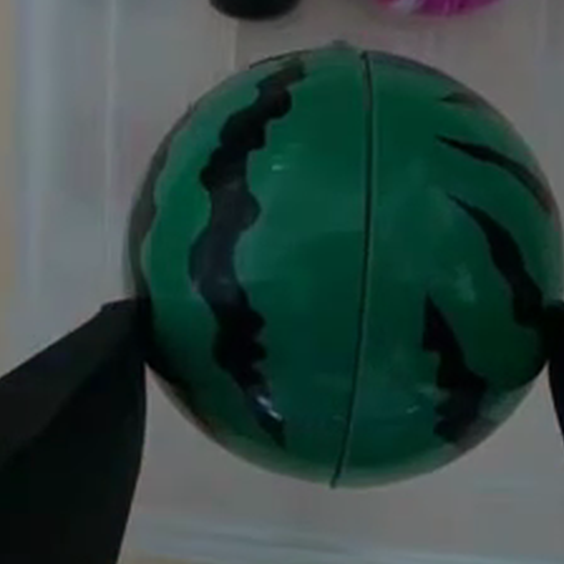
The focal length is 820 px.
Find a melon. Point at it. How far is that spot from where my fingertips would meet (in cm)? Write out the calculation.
Where the fingertips would meet: at (353, 352), depth ≈ 11.0 cm
Melon: at (343, 265), depth ≈ 9.1 cm
Forward = object depth - fingertip depth = 9.1 - 11.0 = -1.9 cm
Right of the fingertips ≈ -0.3 cm
Down from the fingertips ≈ -1.3 cm
Distance = √(forward² + right² + down²) = √((-1.9)² + (-0.3)² + (-1.3)²) = 2.3 cm
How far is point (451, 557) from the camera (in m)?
0.22
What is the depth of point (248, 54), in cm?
20.8
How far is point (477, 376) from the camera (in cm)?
9.5
